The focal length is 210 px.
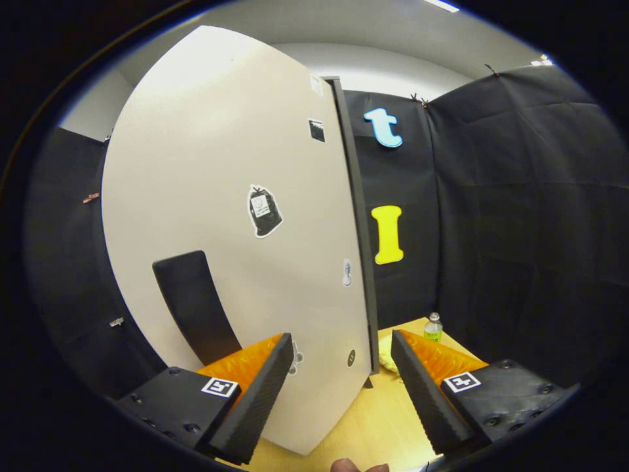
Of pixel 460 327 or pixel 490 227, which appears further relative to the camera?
pixel 460 327

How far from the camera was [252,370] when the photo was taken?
0.297 ft

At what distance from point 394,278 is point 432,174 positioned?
68.5cm

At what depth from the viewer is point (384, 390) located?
1.397ft

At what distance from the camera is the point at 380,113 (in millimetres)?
926

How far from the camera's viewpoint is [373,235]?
39.62 inches

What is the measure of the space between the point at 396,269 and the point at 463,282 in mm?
392

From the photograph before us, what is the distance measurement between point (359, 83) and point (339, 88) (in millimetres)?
869

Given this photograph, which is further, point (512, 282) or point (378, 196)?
point (378, 196)

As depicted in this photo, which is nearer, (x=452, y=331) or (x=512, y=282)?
(x=512, y=282)

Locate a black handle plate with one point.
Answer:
(196, 307)

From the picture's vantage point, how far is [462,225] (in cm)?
90.6

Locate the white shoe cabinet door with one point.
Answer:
(223, 196)

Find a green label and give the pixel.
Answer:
(432, 335)

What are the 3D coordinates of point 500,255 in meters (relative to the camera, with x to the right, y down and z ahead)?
(0.794, 0.087, 0.668)

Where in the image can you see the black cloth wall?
(538, 230)

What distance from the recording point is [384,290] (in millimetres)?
1044

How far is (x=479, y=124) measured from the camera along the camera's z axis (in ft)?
2.051

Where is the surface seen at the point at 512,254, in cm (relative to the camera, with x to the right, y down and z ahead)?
(80.4, 7.8, 59.8)

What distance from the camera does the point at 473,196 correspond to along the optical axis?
0.799 metres

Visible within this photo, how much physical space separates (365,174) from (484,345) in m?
1.196
